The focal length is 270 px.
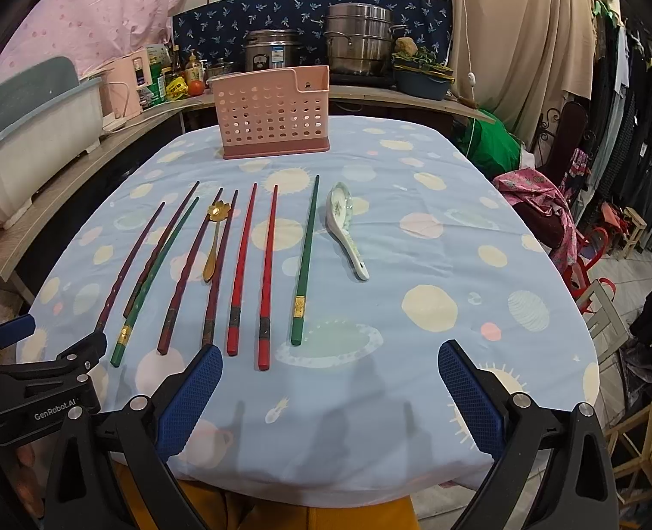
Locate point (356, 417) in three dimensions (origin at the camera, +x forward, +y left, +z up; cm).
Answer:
(14.6, -1.8, -9.5)

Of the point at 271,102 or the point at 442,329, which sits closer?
the point at 442,329

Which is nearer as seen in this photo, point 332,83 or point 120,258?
point 120,258

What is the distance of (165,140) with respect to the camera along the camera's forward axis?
0.701 m

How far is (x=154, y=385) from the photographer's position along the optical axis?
0.153 meters

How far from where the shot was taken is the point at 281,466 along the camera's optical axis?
0.403 feet

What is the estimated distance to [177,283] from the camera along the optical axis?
220 mm

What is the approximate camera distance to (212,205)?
0.293 m

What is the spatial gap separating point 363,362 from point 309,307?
0.060m

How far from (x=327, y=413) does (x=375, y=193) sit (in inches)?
10.12

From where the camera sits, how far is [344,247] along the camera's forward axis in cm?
24.8

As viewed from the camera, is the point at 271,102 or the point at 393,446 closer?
the point at 393,446

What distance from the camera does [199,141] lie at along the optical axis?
0.506 meters

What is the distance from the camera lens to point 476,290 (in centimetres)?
21.4

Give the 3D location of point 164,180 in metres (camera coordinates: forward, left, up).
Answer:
(0.375, 0.273, 0.143)

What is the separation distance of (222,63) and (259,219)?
4.096 feet

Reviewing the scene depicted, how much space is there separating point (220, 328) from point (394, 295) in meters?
0.141

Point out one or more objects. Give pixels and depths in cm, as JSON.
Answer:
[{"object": "white ceramic spoon", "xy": [339, 222], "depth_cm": 26.9}]
